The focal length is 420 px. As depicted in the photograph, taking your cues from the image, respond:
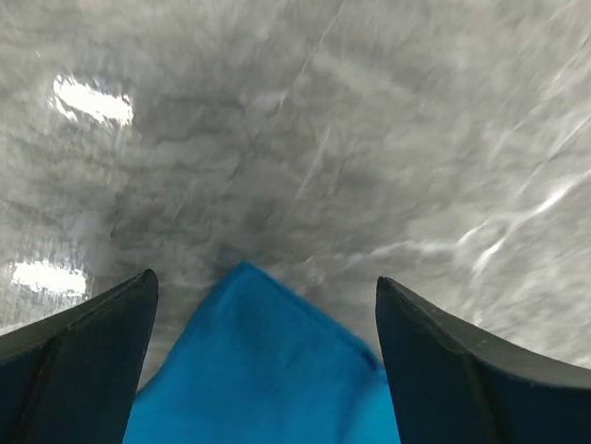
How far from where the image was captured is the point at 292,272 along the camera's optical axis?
170 millimetres

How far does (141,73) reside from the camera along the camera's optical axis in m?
0.14

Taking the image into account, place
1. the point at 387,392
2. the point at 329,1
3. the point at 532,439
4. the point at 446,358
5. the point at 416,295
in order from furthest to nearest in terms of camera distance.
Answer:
1. the point at 387,392
2. the point at 329,1
3. the point at 416,295
4. the point at 446,358
5. the point at 532,439

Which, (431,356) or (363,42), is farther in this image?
(363,42)

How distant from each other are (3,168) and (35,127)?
0.02m

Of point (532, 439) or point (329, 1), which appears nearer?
point (532, 439)

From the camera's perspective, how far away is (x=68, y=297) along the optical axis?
149 mm

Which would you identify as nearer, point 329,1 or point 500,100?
point 329,1

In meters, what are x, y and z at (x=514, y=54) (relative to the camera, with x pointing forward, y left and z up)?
(0.173, -0.089, 0.068)

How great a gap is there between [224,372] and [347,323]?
57 mm

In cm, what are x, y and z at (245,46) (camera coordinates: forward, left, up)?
(14.5, 1.7, 6.0)

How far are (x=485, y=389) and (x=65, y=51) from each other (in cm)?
14.7

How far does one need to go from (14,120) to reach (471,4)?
0.17 metres

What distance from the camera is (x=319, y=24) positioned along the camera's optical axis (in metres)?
0.15

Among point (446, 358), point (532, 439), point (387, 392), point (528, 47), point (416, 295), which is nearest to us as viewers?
point (532, 439)

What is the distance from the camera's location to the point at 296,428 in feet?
0.62

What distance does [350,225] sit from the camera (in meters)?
0.17

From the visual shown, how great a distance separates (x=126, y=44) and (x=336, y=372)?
15.4 cm

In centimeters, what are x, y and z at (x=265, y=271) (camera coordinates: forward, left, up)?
(16.7, 1.2, -2.0)

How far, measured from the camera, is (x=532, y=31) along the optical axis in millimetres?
173

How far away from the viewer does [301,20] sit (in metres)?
0.15

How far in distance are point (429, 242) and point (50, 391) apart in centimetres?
15.1

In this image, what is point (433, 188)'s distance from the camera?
178 millimetres
